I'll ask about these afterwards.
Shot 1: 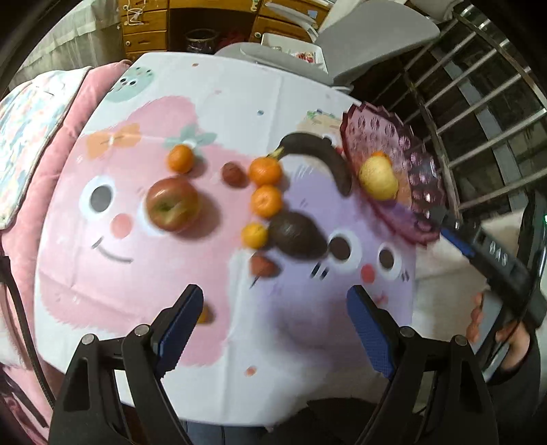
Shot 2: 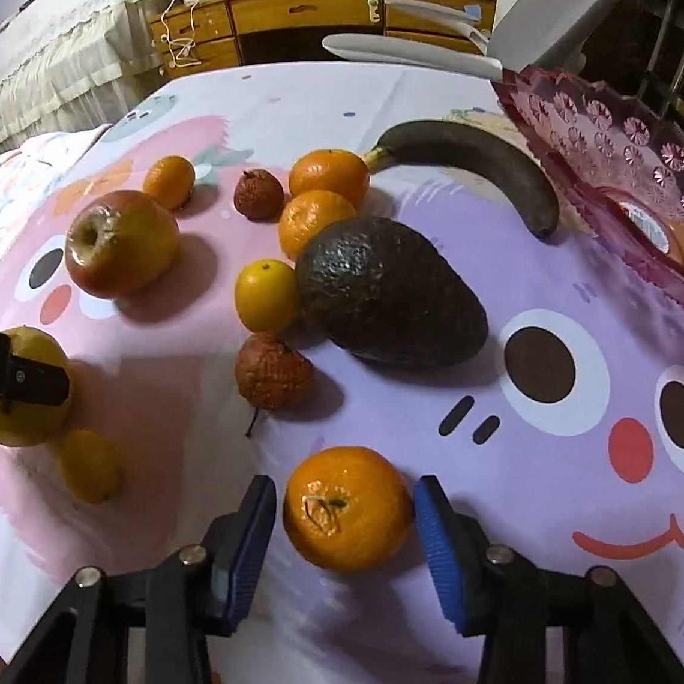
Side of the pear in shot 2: left.
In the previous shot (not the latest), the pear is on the right.
